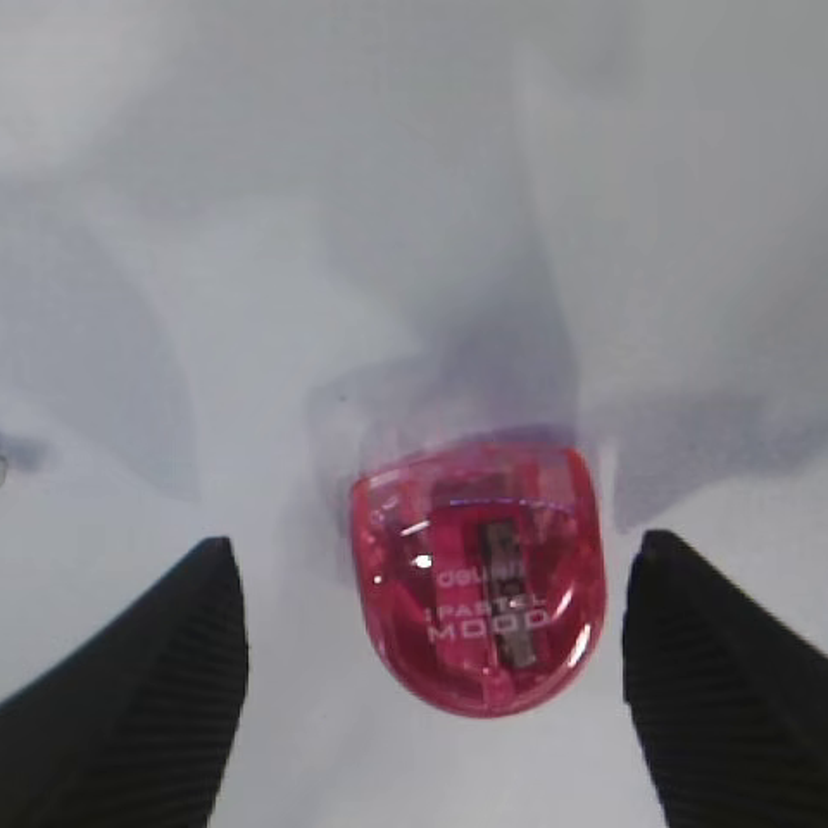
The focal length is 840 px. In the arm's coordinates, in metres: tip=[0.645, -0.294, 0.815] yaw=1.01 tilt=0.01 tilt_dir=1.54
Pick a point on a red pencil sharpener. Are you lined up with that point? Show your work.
Red pencil sharpener: at (476, 578)
Where the gripper would land: (431, 553)
Error right in the picture ~ 0.007 m
Error up in the picture ~ -0.003 m
Picture right, in the arm's axes = (cos(yaw), sin(yaw)) = (cos(1.01), sin(1.01)) = (0.532, 0.847)
Picture up, in the arm's axes = (-sin(yaw), cos(yaw)) = (-0.847, 0.532)
Move = error right * picture right + error up * picture up = 0.007 * (0.532, 0.847) + (-0.003) * (-0.847, 0.532) = (0.006, 0.004) m
Goal = tip + move = (0.645, -0.294) + (0.006, 0.004) = (0.651, -0.290) m
Length of the move = sqrt(0.006**2 + 0.004**2) = 0.007 m
Lined up (within 0.02 m)? 0.007 < 0.02, so yes
